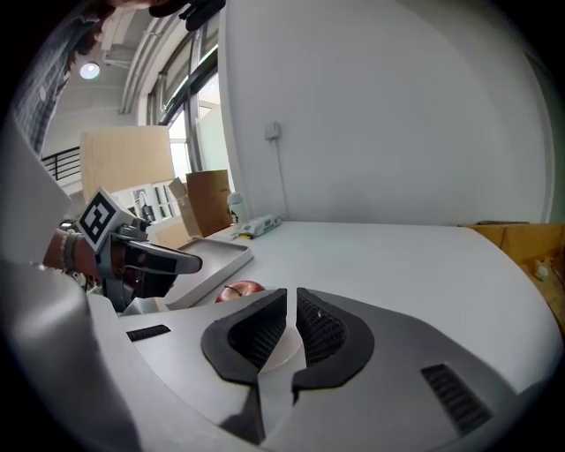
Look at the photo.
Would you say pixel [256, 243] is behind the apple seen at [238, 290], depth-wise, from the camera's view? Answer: Yes
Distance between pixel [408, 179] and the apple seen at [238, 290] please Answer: The estimated distance from the apple seen at [238, 290] to pixel [408, 179] is 72.0 cm.
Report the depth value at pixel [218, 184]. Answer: From the viewpoint of this photo, pixel [218, 184] is 88.3 cm away.
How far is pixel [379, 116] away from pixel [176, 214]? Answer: The segment joining pixel [379, 116] and pixel [176, 214] has a length of 194.0 cm.
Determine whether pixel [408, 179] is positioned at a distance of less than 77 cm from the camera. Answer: Yes
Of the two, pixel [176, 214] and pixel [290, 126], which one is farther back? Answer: As for pixel [176, 214] and pixel [290, 126], the farther away is pixel [176, 214].
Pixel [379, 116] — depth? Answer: The distance between the camera and pixel [379, 116] comes out to 40.9 cm.
